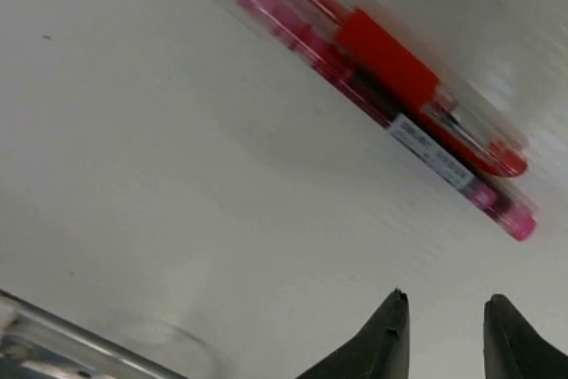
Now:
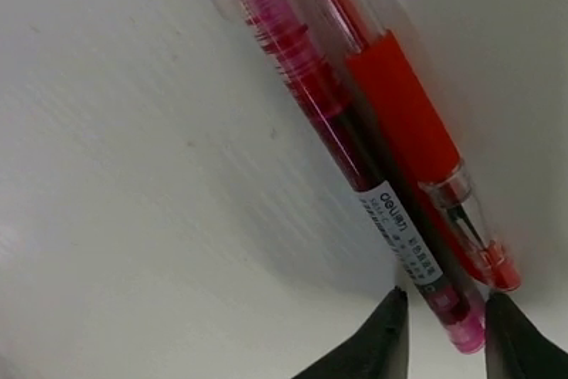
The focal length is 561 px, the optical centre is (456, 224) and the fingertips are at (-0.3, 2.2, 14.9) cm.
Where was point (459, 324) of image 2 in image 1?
[505, 215]
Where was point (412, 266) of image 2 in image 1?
[447, 175]
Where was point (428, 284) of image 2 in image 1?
[465, 187]
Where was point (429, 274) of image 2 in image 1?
[463, 178]
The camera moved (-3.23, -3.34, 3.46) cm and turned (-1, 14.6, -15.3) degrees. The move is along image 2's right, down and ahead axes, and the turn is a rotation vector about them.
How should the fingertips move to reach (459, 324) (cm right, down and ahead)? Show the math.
Same point in image 1: (505, 215)
Lens distortion: small
Corrected for the turn = (505, 215) rotated by (1, -14.6, 15.3) degrees = (365, 199)
Parallax in y = 199 - 324 = -125 px
Pixels from centre = 199 - 224 = -25 px
Depth = (focal length * move down - pixels from centre * move ahead) / parallax = (561 * (-3.34) - (-25) * 3.46) / (-125) = (-1873.74 - (-86.5)) / (-125) = -1787.24 / (-125) = 14.3 cm
Right of the camera = (x - centre x) * depth / focal length = (459 - 456) * 14.3 / 561 = 0.1 cm
Down from the camera = (y - centre y) * depth / focal length = (324 - 224) * 14.3 / 561 = 2.5 cm
From the fingertips = (right, down, depth) - fingertips = (0.1, 2.5, 14.3) - (-0.3, 2.2, 14.9) = (0.4, 0.3, -0.6) cm
Is that point where the fingertips would close? yes
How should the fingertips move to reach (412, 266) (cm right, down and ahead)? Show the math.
Same point in image 1: (447, 175)
Lens distortion: small
Corrected for the turn = (447, 175) rotated by (1, -14.6, 15.3) degrees = (317, 143)
Parallax in y = 143 - 266 = -123 px
Pixels from centre = 143 - 224 = -81 px
Depth = (focal length * move down - pixels from centre * move ahead) / parallax = (561 * (-3.34) - (-81) * 3.46) / (-123) = (-1873.74 - (-280.26)) / (-123) = -1593.48 / (-123) = 13.0 cm
Right of the camera = (x - centre x) * depth / focal length = (412 - 456) * 13.0 / 561 = -1.0 cm
Down from the camera = (y - centre y) * depth / focal length = (266 - 224) * 13.0 / 561 = 1.0 cm
From the fingertips = (right, down, depth) - fingertips = (-1.0, 1.0, 13.0) - (-0.3, 2.2, 14.9) = (-0.7, -1.2, -1.9) cm
Is that point where the fingertips would close? no
